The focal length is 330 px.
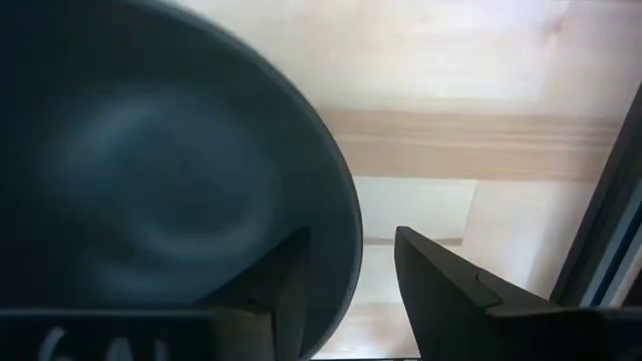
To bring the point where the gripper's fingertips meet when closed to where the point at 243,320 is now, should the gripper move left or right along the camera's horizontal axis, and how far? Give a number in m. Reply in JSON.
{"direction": "left", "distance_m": 0.021}

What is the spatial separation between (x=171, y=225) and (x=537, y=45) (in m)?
0.202

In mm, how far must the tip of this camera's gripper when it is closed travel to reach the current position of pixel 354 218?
9

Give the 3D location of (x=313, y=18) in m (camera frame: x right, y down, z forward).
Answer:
(-0.004, -0.074, 0.145)

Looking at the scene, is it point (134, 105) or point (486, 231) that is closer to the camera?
point (134, 105)

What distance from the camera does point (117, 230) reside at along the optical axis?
15.7cm

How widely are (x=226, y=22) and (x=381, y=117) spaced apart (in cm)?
8.5

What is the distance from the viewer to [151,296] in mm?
157

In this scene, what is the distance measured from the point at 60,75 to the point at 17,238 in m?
0.072

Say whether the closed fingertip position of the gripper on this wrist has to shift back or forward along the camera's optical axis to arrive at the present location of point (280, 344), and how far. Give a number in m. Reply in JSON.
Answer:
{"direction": "back", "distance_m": 0.046}

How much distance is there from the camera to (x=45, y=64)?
0.119 m

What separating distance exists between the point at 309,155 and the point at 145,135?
7.6 cm

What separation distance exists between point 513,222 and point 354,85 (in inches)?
5.19

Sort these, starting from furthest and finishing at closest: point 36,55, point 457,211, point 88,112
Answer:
point 457,211 > point 88,112 > point 36,55

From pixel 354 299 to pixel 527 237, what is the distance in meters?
0.118

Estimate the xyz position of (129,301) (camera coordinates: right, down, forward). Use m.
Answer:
(-0.091, 0.056, 0.152)

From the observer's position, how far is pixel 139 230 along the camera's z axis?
0.161 m

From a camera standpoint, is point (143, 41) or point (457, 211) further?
point (457, 211)

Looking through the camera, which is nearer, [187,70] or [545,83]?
[187,70]

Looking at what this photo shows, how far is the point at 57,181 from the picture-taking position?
144 mm

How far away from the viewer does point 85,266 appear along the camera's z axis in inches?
5.87

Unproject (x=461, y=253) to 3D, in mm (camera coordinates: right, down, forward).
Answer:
(90, 45, 208)

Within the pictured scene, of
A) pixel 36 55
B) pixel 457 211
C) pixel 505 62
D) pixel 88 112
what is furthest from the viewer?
pixel 457 211

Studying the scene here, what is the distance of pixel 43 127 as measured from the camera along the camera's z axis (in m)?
0.134

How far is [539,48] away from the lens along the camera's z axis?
0.520ft

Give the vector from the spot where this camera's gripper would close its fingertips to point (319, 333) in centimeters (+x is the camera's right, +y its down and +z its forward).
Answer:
(-1.1, 4.0, 1.7)

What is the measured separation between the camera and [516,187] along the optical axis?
0.624 feet
